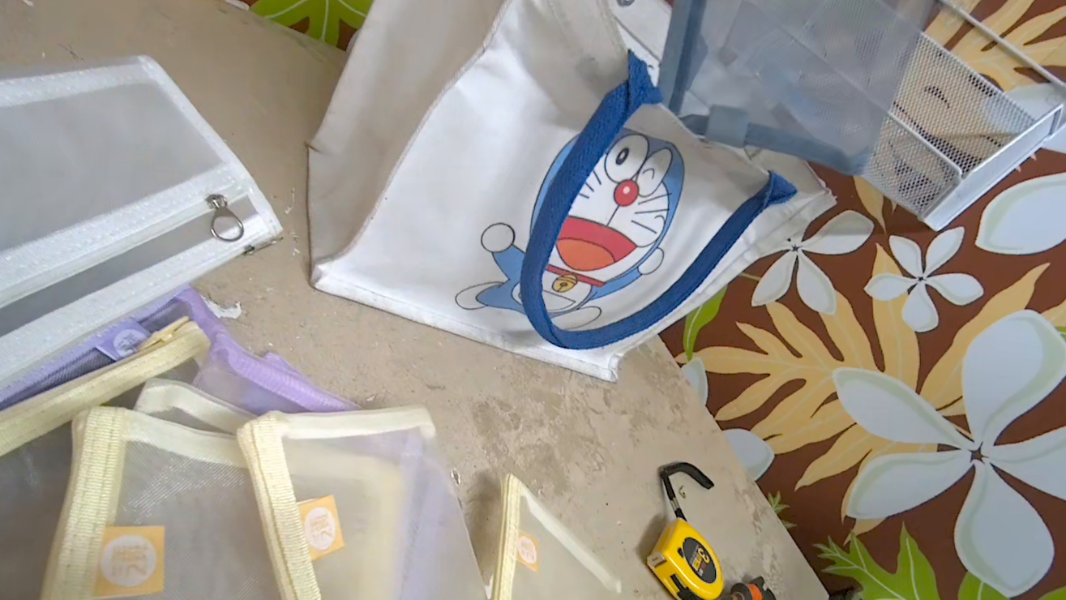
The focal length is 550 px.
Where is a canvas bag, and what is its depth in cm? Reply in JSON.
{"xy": [496, 132], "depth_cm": 31.0}
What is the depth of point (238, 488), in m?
0.204
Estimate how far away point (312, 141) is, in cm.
42.5
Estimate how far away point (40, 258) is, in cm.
21.8
